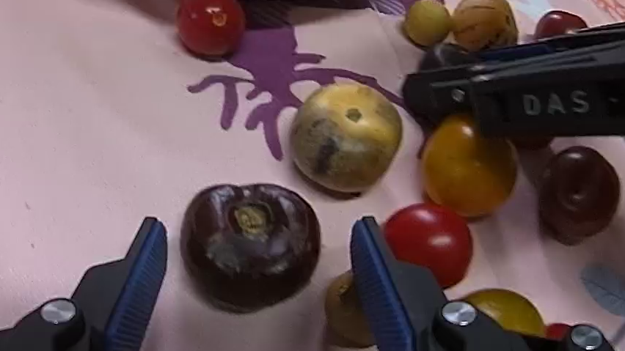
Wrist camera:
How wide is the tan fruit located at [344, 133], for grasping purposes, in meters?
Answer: approximately 0.037 m
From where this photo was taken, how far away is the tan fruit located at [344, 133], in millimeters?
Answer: approximately 146 mm
